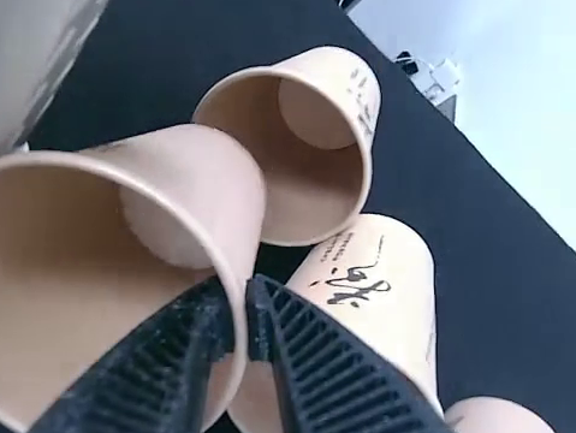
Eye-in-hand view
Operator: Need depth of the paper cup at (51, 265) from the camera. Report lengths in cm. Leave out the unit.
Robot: 17
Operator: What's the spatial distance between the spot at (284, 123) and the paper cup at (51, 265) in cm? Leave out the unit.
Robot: 16
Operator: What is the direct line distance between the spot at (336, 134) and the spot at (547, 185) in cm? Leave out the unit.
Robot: 72
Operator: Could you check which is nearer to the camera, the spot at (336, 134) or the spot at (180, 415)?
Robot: spot at (180, 415)
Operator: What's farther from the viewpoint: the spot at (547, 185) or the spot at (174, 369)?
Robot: spot at (547, 185)
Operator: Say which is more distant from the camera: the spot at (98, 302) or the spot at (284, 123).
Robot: spot at (284, 123)
